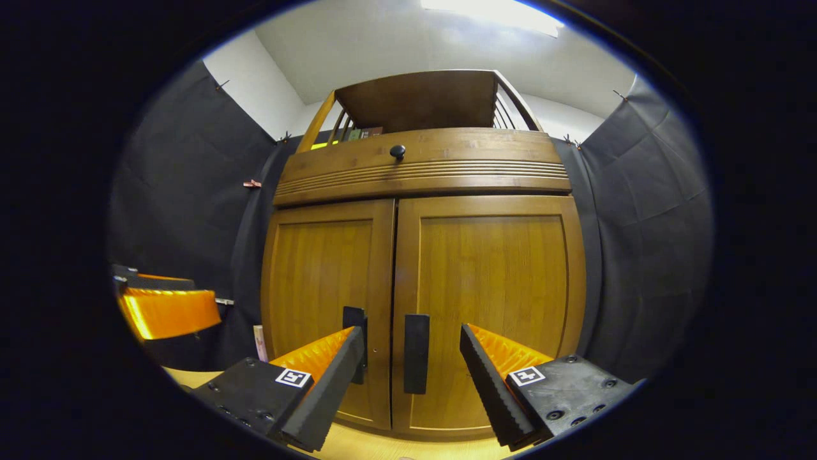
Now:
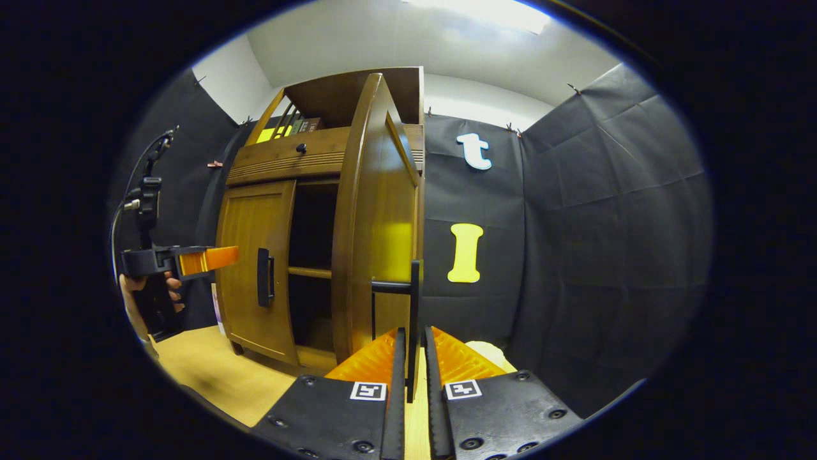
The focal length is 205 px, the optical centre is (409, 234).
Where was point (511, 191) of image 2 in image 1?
[583, 207]
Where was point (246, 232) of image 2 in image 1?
[311, 273]
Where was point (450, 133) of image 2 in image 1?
hidden
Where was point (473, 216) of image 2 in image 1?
hidden
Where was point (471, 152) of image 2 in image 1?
hidden
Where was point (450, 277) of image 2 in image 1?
hidden
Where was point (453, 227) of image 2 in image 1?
hidden
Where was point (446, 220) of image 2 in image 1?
hidden
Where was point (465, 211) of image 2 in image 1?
hidden
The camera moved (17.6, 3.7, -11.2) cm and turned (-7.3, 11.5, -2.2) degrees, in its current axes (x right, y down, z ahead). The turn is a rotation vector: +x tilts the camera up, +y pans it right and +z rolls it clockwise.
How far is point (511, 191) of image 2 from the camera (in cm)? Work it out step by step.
Same point in image 1: (583, 207)
Lens distortion: too large to triangulate
Depth ≈ 100.2 cm
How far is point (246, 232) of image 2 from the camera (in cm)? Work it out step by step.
Same point in image 1: (311, 273)
Lens distortion: too large to triangulate
Depth ≈ 37.5 cm
